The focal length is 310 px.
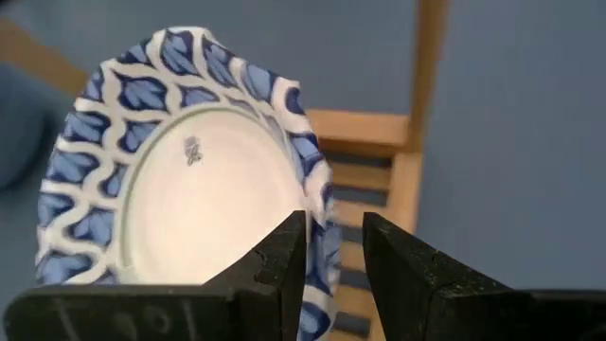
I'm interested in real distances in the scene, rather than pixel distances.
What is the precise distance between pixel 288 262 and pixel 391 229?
34mm

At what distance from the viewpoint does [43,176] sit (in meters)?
0.31

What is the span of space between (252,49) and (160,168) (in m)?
0.17

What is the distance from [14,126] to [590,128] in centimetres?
45.3

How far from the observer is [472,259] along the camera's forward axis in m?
0.19

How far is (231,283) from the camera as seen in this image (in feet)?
0.20

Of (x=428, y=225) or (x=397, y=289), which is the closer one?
(x=397, y=289)

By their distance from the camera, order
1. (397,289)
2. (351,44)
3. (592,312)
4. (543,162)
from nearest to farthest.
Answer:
(592,312) < (397,289) < (543,162) < (351,44)

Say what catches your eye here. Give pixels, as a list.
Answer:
- top bowl (204,194)

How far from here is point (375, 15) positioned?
0.28 m

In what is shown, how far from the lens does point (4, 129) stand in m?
0.27

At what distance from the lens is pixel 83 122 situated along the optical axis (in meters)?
0.17

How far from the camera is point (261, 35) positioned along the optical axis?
11.90 inches

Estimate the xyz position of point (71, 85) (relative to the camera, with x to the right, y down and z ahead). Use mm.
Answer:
(-169, -63, 221)

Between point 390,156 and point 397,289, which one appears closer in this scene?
point 397,289

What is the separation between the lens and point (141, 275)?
0.18 meters

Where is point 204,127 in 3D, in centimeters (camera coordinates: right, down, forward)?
(-5.8, -2.6, 17.8)

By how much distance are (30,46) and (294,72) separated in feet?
0.60
